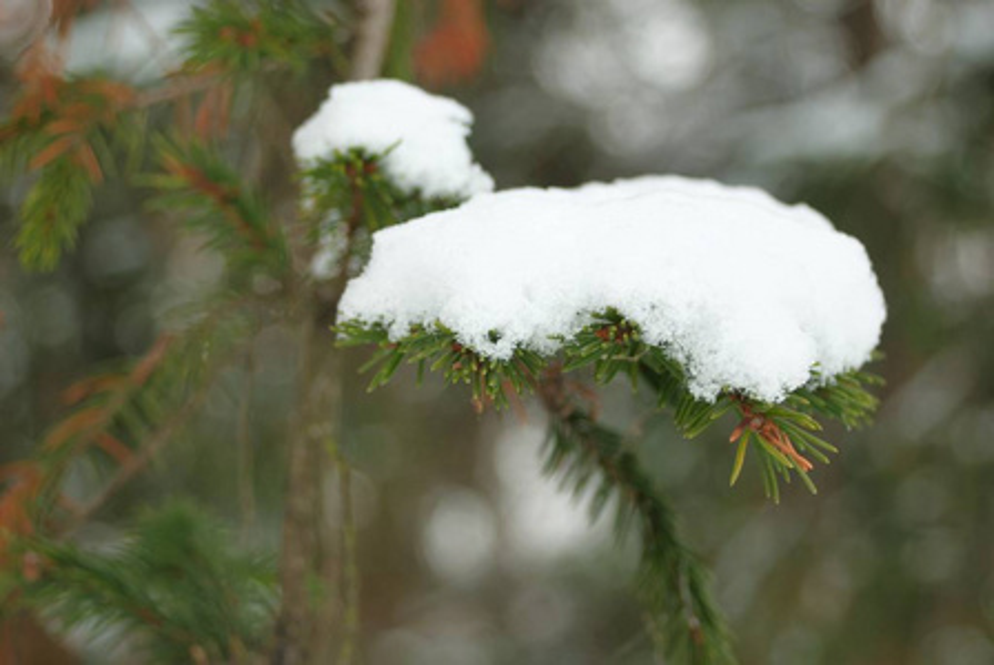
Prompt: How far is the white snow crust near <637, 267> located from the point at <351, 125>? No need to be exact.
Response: 0.12 metres.

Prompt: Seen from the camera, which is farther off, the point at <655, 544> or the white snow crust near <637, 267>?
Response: The point at <655, 544>.

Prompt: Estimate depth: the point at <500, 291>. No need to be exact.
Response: 0.32 metres.

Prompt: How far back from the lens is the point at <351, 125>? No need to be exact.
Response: 0.38 metres.

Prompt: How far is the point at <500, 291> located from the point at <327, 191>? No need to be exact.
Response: 0.09 metres.

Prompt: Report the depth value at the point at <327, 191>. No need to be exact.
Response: 0.38 metres.

